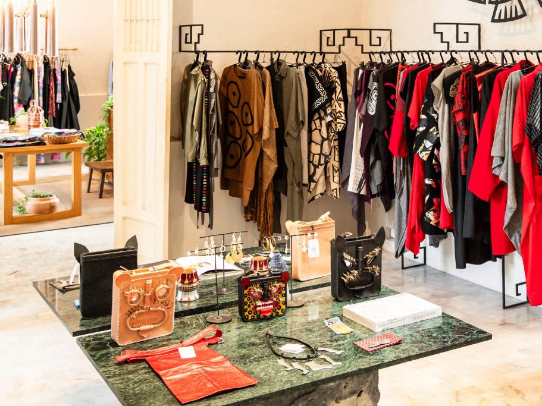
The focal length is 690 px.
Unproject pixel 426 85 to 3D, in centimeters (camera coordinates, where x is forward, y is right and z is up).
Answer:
(428, 97, 73)

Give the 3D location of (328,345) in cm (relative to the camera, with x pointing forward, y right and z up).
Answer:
(233, 20, -48)

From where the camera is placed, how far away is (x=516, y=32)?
4303mm

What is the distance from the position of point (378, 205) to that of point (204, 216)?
151cm

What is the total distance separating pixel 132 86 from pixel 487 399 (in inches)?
122

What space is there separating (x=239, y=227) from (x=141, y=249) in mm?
787

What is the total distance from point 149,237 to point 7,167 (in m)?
2.45

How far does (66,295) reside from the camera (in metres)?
2.74

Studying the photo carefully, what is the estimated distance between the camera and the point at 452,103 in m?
4.11

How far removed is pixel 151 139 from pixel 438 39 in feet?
7.03

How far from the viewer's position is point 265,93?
4785mm

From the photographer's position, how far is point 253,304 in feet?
8.25

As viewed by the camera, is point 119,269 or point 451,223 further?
point 451,223

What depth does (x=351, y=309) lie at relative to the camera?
257 centimetres

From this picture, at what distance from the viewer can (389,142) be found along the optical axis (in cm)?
454

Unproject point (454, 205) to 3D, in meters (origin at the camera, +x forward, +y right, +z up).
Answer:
(4.23, 1.13, -0.02)

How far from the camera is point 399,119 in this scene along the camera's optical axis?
4449 mm

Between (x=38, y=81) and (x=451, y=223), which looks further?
(x=38, y=81)

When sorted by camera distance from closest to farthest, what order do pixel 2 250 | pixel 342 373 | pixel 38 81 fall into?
pixel 342 373
pixel 2 250
pixel 38 81

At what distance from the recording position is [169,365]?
2.15 m

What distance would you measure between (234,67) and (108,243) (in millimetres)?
2195

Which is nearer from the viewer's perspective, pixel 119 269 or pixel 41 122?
pixel 119 269

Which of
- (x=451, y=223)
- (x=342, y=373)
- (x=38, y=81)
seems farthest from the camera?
(x=38, y=81)
